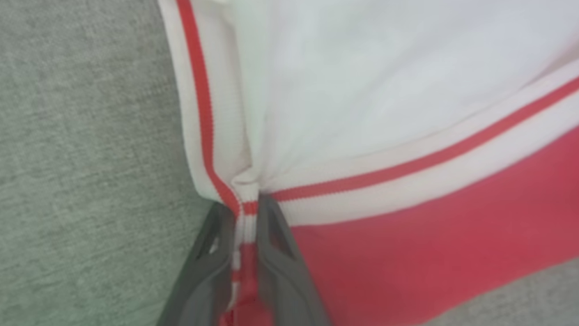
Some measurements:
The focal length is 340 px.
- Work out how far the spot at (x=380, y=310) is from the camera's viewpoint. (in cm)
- Close to 10.4 centimetres.
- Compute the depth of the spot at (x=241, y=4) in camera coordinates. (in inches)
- Depth: 3.3 inches.
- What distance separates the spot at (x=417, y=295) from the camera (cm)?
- It's roughly 10.5 centimetres from the lens.
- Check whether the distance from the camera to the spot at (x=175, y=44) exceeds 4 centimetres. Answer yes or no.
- Yes.
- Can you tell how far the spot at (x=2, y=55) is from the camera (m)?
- Maybe 0.077 metres.
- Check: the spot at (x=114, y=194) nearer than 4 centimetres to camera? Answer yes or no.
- No.
